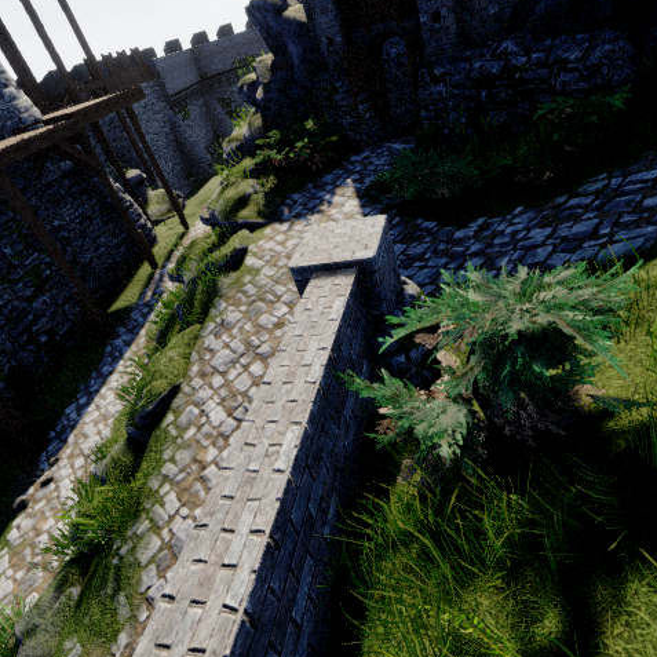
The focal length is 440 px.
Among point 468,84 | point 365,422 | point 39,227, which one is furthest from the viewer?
point 39,227

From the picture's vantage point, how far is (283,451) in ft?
9.83

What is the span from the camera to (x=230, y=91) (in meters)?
40.9

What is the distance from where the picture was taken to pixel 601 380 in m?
3.18

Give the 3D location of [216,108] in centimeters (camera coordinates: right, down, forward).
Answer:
(-1029, -2055, 3946)

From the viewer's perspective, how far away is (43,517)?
900 cm

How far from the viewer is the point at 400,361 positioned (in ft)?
15.7

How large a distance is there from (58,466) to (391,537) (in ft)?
31.0

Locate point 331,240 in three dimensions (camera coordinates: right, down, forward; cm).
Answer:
(4, -104, 502)

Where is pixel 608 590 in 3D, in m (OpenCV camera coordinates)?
(1.28, 1.18, 2.09)

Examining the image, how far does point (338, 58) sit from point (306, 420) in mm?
12505

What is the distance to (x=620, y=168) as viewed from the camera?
228 inches

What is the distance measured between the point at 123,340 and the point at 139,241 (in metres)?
4.58

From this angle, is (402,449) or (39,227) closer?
(402,449)

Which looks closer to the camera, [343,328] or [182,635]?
[182,635]

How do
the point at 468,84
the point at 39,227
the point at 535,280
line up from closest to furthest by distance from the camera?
the point at 535,280 → the point at 468,84 → the point at 39,227

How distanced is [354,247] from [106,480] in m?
5.64

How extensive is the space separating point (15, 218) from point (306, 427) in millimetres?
15248

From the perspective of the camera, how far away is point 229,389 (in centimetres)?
790

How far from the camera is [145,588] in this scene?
6.23m

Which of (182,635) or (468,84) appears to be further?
(468,84)

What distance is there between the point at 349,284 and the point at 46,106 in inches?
1008

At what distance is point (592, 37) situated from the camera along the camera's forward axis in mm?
7508
